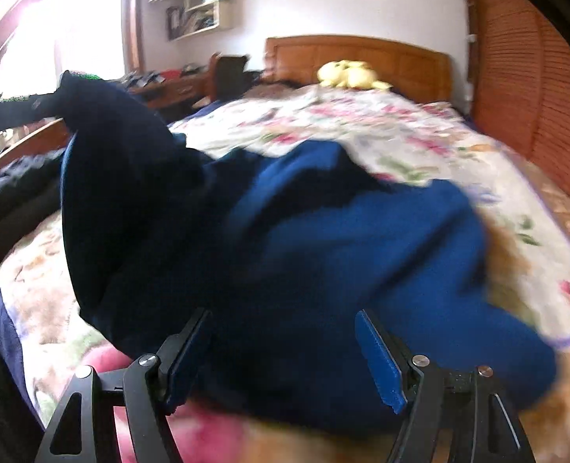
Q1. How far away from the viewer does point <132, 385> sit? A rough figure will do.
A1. Estimated at 5 cm.

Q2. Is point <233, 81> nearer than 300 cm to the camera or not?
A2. Yes.

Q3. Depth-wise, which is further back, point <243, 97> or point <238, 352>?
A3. Point <243, 97> is the farther one.

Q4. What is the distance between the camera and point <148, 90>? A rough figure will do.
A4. Around 116 cm.

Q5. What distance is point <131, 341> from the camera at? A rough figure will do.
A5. I'd estimate 11 cm.

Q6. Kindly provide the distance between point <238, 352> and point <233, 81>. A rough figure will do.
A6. 162 cm or so.

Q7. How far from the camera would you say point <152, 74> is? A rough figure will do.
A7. Roughly 131 cm from the viewpoint.

